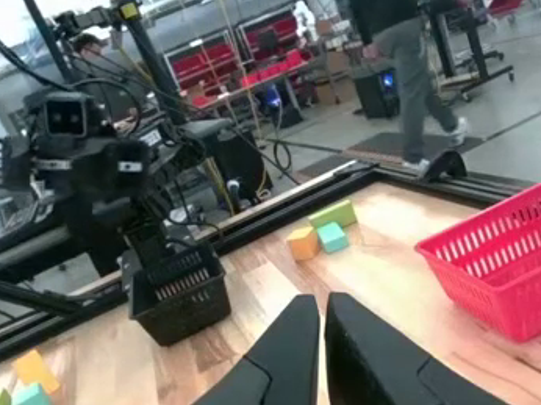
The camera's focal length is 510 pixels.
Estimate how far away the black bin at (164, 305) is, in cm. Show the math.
Physical span ≈ 10.4 cm
Opposite edges: (134, 317), (222, 277)
Apparent span = √((222 − 134)² + (317 − 277)²) = 97 px
Depth = focal length × physical span ÷ apparent span = 510 × 10.4 ÷ 97 = 54.7 cm
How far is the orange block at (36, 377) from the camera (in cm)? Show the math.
Physical span ≈ 5.0 cm
Opposite edges: (22, 356), (46, 391)
Apparent span = √((46 − 22)² + (391 − 356)²) = 42 px
Depth = focal length × physical span ÷ apparent span = 510 × 5.0 ÷ 42 = 60.7 cm
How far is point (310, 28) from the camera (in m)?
4.155
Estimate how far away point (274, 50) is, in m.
4.106
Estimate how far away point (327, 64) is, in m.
4.523
